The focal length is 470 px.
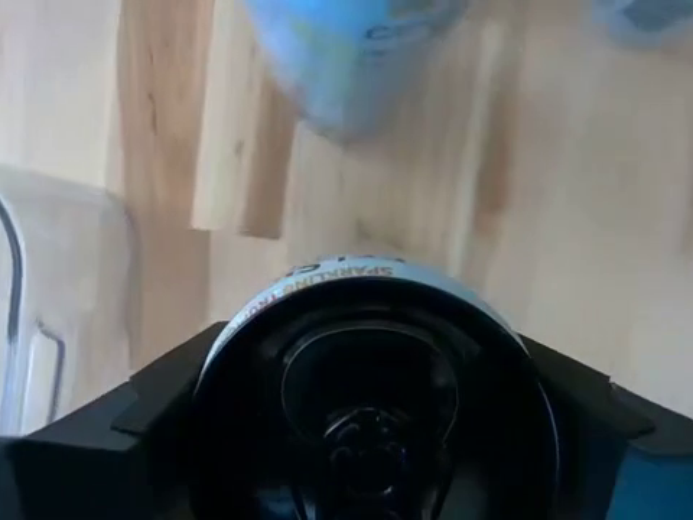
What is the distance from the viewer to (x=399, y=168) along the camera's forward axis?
0.226 metres

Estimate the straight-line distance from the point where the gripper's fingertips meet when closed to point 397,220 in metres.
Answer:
0.127

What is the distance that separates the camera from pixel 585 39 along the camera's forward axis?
0.734 feet

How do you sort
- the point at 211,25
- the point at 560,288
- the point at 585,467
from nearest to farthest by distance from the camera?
the point at 585,467
the point at 211,25
the point at 560,288

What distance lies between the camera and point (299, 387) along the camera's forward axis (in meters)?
0.074

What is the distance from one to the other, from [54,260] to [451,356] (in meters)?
0.220

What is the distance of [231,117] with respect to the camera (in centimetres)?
22.0

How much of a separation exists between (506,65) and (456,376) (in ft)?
0.632

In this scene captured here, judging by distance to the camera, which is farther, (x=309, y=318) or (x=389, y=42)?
(x=389, y=42)

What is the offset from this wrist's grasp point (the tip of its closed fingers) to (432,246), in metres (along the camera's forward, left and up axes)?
(0.121, -0.038, 0.027)

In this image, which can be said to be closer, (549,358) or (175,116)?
(549,358)

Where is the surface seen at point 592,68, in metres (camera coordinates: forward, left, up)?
(0.225, -0.115, 0.090)

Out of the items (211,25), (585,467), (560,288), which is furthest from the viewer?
(560,288)

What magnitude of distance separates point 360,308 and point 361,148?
6.40 inches

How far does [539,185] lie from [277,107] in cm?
13.1

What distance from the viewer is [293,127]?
22.2cm

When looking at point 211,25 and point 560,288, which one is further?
point 560,288

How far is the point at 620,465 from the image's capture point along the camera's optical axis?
0.063 meters

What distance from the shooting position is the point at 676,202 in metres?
0.234

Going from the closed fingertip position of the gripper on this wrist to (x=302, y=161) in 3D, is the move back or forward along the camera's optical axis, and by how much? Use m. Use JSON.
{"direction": "forward", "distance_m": 0.114}

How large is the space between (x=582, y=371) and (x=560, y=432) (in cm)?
1.2

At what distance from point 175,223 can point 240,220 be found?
0.032 metres

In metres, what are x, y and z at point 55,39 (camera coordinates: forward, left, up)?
(0.212, 0.138, 0.105)

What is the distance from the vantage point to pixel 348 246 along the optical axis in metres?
0.229

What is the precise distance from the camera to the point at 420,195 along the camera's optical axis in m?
0.228

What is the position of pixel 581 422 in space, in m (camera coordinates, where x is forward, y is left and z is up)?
(0.070, -0.034, -0.024)

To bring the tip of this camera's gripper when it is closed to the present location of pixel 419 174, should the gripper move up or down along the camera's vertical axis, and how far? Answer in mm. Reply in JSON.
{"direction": "up", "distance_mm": 61}
